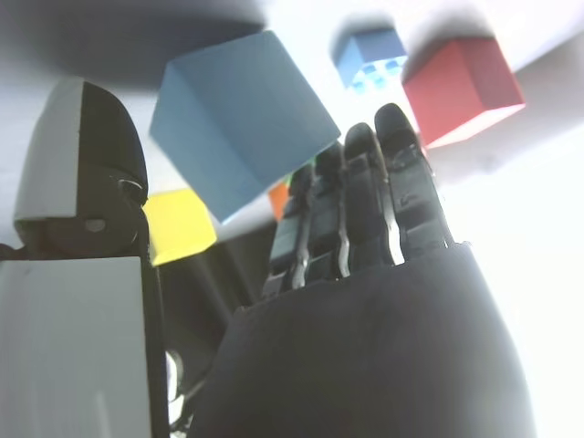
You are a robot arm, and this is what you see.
the spot at pixel x=255, y=264 distance from lens - 1.049 meters
sensor-to-spot at pixel x=234, y=297 distance - 1.044 meters
direct distance the spot at pixel x=255, y=264–the spot at pixel x=234, y=297 - 0.137 meters
